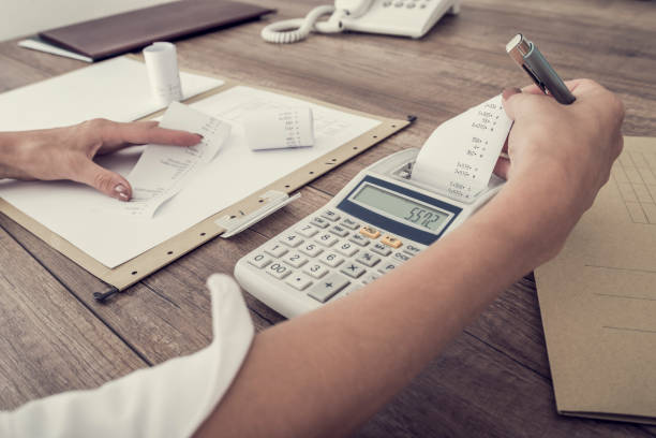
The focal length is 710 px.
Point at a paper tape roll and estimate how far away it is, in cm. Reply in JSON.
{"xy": [279, 128], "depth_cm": 67.8}
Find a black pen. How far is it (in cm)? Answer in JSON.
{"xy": [538, 69], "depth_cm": 51.8}
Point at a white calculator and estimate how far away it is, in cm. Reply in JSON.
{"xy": [353, 237], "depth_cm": 52.9}
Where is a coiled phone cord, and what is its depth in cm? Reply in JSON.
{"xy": [304, 26], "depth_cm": 101.8}
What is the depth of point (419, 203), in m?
0.54
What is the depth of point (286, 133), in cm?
67.8
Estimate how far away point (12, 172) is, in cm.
65.3
